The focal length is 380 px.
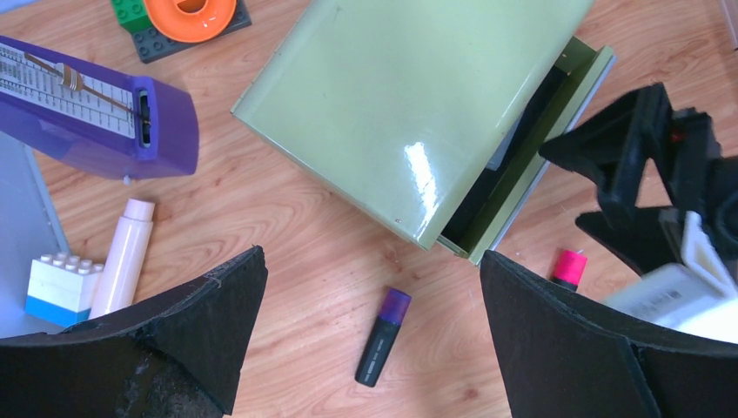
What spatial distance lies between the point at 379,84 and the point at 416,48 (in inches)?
1.27

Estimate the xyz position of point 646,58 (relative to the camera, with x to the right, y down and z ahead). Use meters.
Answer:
(0.313, -0.178, 0.430)

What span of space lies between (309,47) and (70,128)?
0.204 meters

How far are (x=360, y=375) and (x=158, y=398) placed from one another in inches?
13.76

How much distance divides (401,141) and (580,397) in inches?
6.82

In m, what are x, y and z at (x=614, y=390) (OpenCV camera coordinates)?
(0.043, 0.032, 0.067)

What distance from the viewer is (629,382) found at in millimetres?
63

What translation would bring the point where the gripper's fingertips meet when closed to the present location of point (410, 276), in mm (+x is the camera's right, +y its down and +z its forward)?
(39, 53, 265)

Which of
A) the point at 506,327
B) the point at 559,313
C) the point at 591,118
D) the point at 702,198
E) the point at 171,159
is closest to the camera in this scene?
the point at 559,313

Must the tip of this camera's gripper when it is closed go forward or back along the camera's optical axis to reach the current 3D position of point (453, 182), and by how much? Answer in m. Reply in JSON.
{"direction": "forward", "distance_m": 0.084}

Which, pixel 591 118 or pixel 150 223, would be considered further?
pixel 150 223

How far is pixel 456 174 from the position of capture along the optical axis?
0.234 m

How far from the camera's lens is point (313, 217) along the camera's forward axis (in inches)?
16.36

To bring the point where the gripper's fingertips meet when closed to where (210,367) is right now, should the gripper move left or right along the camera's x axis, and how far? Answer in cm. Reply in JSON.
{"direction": "left", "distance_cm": 4.2}

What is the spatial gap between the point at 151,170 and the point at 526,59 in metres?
0.360

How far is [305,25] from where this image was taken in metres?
0.220

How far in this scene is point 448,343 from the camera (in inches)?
16.22

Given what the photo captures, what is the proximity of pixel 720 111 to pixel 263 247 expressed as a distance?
21.37 inches

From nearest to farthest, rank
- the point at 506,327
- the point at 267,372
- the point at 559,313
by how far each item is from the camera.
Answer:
1. the point at 559,313
2. the point at 506,327
3. the point at 267,372

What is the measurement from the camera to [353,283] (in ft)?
1.356

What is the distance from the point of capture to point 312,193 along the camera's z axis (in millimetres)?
417

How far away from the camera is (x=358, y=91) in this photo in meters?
0.223

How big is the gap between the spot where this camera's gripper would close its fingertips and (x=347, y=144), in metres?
0.096

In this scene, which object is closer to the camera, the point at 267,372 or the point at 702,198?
the point at 702,198

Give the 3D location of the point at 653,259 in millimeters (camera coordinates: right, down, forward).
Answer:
(185, 31, 248)

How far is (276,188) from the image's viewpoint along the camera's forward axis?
41.6 centimetres

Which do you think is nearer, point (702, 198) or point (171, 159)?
point (702, 198)
